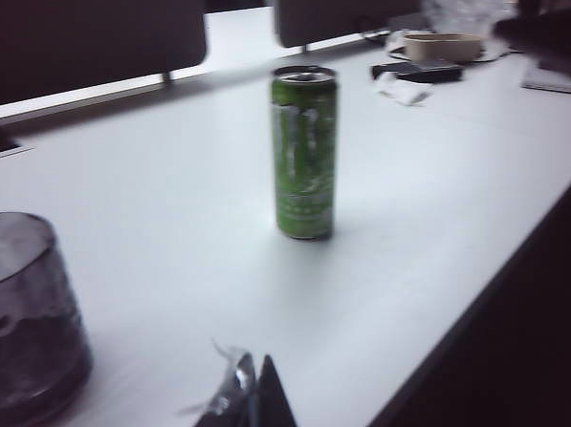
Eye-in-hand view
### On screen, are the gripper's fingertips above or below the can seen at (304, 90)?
below

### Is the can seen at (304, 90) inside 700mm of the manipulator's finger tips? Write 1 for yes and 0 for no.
1

